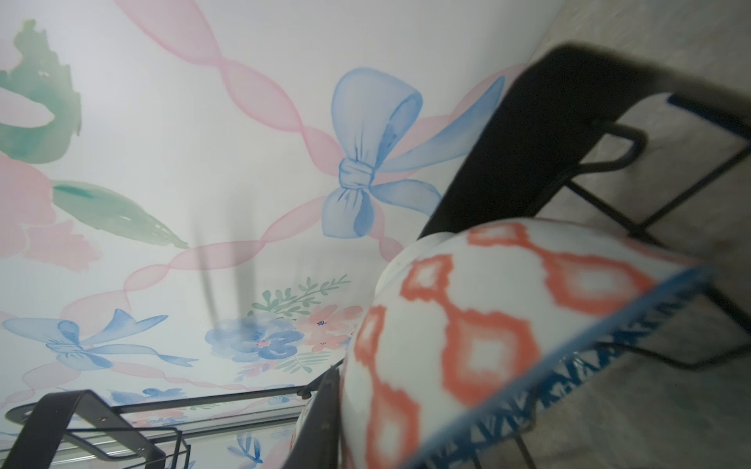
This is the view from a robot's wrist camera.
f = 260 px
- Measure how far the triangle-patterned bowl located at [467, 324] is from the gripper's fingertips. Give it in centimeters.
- 5.8 cm
